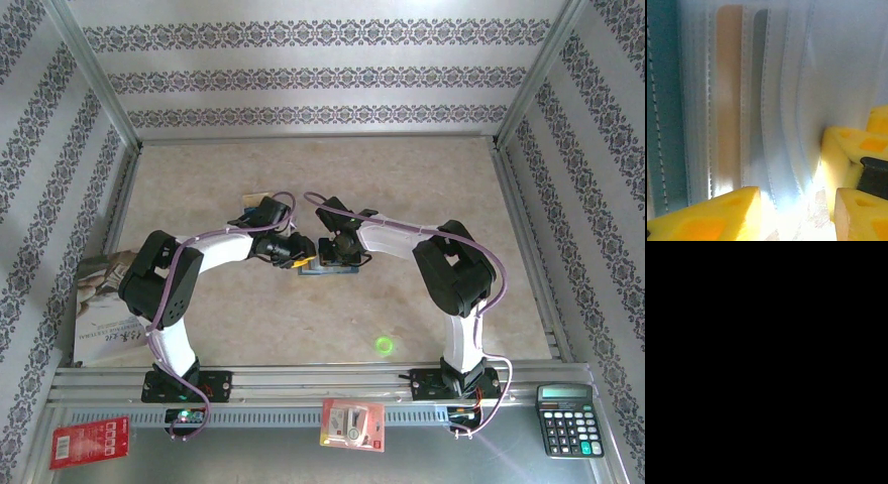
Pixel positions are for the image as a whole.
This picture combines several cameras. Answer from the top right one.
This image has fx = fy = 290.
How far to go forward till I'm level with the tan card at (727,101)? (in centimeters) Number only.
1.5
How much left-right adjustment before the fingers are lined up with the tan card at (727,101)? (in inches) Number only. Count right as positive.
-0.9
